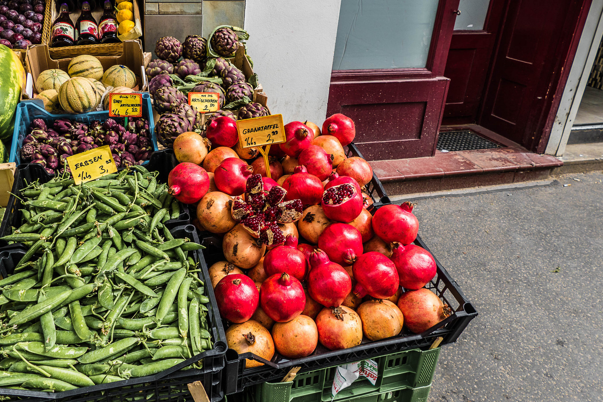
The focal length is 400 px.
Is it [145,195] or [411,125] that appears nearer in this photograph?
[145,195]

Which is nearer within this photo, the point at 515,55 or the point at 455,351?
the point at 455,351

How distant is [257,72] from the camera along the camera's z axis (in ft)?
13.3

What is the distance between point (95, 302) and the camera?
1.47 metres

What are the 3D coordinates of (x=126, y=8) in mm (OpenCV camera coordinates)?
(-1445, -1590, 3338)

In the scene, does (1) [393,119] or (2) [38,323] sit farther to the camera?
(1) [393,119]

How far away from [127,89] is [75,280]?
5.46ft

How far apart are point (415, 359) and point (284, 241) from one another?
0.76 metres

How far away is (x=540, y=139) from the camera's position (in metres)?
5.29

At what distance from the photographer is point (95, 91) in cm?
269

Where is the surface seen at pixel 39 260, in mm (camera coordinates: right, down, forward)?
(-1014, 230, 1564)

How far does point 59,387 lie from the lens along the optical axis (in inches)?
48.9

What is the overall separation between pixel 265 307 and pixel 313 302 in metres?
0.24

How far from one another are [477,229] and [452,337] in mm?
2704

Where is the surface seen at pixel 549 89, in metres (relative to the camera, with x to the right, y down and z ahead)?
(3.08, -1.38, 5.02)

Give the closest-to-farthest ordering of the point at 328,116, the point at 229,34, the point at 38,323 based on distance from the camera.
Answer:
the point at 38,323
the point at 229,34
the point at 328,116

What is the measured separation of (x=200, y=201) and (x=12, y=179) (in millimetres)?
1134

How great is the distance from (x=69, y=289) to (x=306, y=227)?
1018mm

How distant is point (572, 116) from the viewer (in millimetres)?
5184

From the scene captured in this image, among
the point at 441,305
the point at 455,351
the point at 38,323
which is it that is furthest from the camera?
the point at 455,351

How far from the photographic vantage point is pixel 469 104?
5.94 m

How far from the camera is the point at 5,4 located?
3.26 metres

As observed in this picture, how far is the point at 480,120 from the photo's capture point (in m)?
6.12
